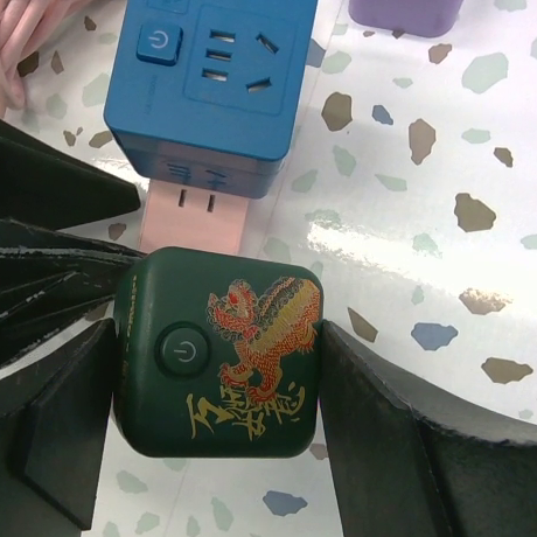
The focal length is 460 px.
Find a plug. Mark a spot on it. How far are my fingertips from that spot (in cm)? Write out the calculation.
Where the fingertips would meet: pixel (216, 333), depth ≈ 14.9 cm
Plug: pixel (220, 329), depth ≈ 12.4 cm
Ahead = object depth - fingertip depth = 12.4 - 14.9 = -2.5 cm
Right of the fingertips ≈ 0.1 cm
Down from the fingertips ≈ -0.4 cm
Straight-line distance = sqrt(ahead^2 + right^2 + down^2) = sqrt((-2.5)^2 + 0.1^2 + (-0.4)^2) = 2.5 cm
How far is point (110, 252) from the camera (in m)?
0.17
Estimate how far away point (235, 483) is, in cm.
21.8
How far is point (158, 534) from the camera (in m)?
0.23
